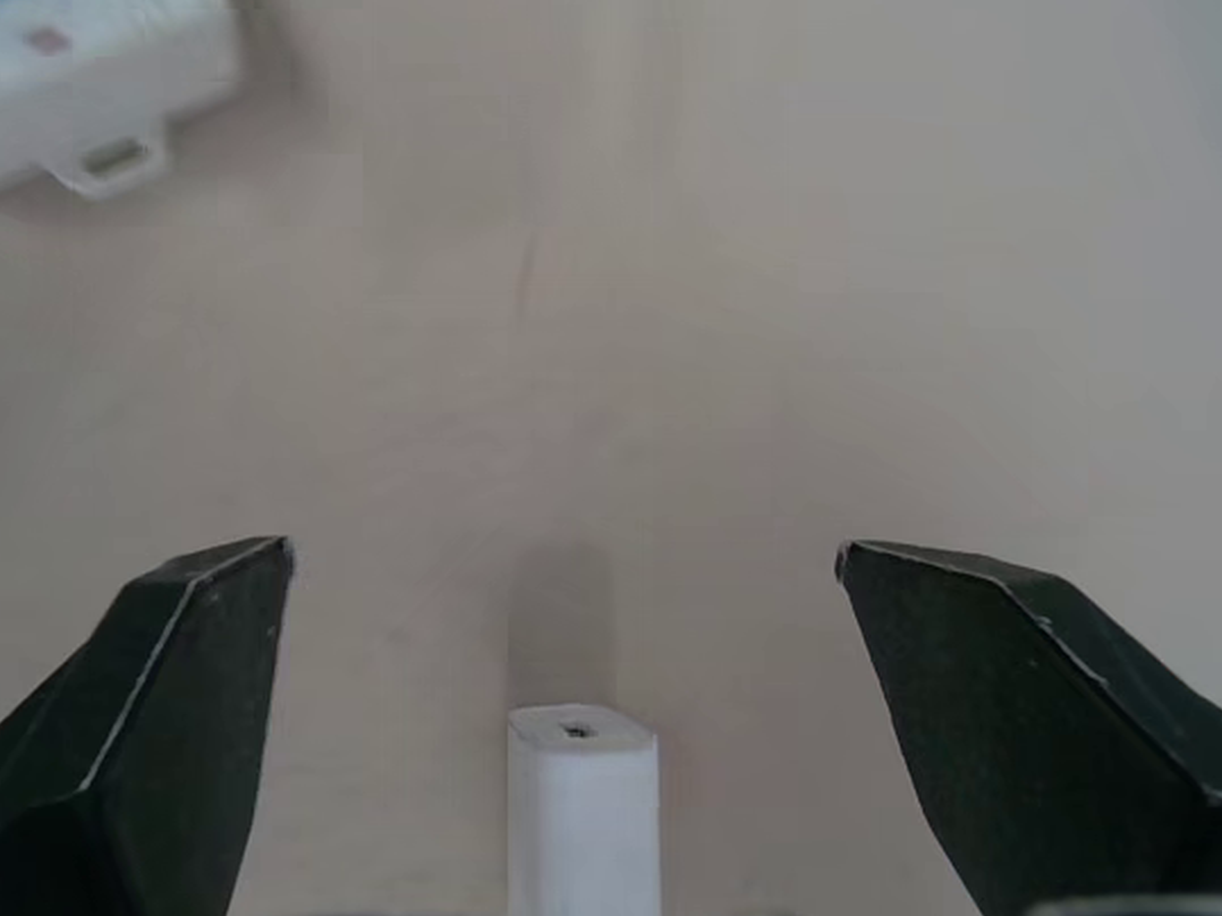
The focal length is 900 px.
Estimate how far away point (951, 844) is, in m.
0.080
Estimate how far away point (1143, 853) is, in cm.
6.0
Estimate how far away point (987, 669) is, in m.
0.076
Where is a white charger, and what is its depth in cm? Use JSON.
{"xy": [581, 830], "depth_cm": 15.7}
